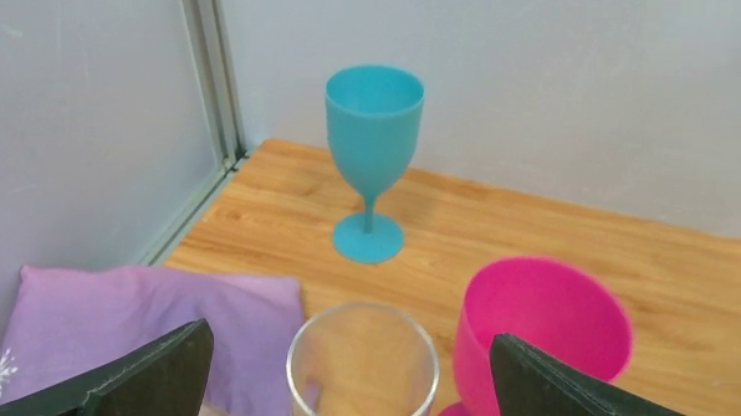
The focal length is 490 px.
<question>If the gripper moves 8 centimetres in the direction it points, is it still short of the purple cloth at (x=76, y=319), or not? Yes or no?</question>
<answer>Yes</answer>
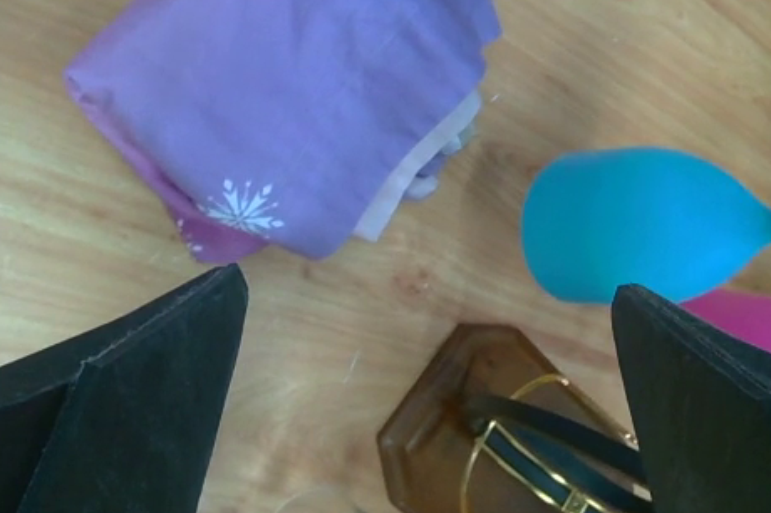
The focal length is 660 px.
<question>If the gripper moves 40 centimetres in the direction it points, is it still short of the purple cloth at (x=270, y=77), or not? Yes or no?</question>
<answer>No</answer>
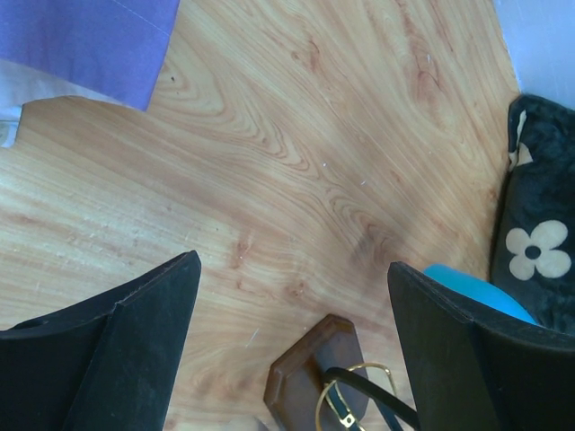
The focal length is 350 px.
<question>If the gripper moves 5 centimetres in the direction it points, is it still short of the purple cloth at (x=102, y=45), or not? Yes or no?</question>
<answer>Yes</answer>
